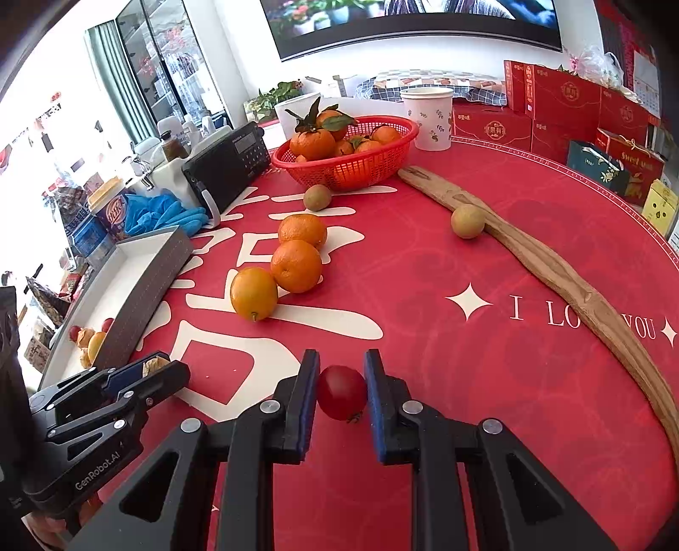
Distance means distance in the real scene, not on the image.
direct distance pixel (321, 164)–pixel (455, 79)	140.5 cm
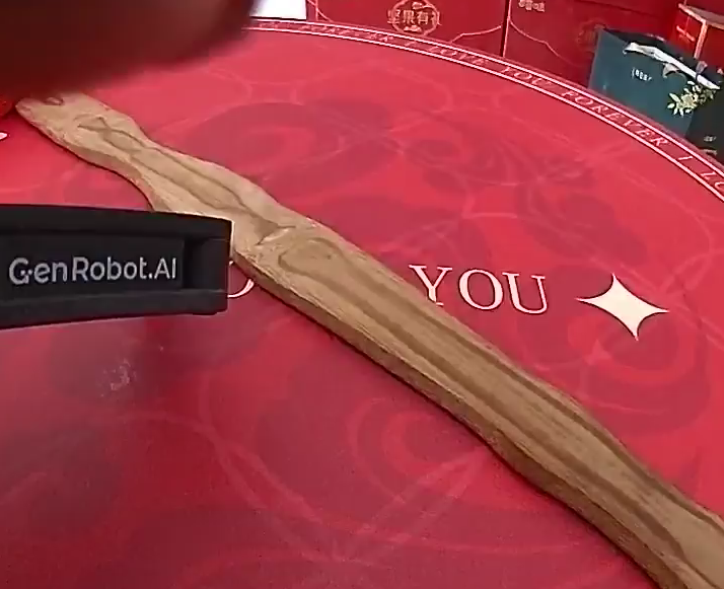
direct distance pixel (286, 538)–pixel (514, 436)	5.5 cm
